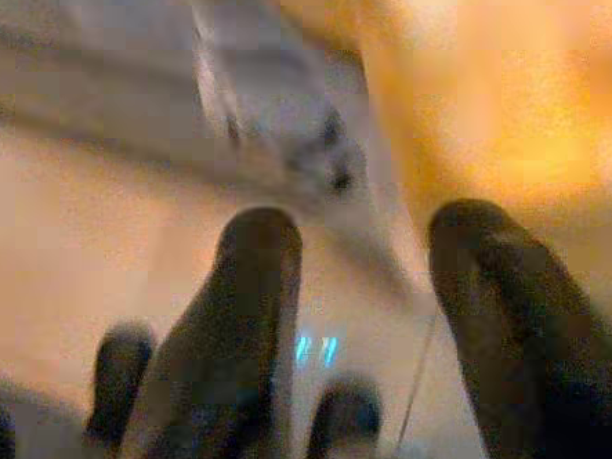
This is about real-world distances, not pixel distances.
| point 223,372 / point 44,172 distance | 67 cm. |
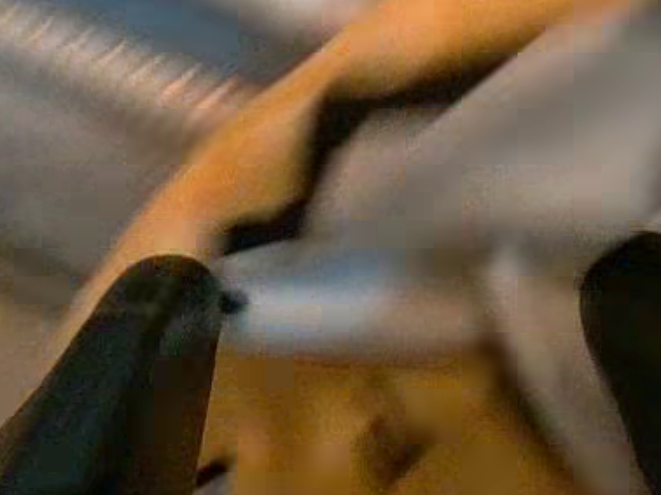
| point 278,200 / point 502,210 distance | 3 cm. |
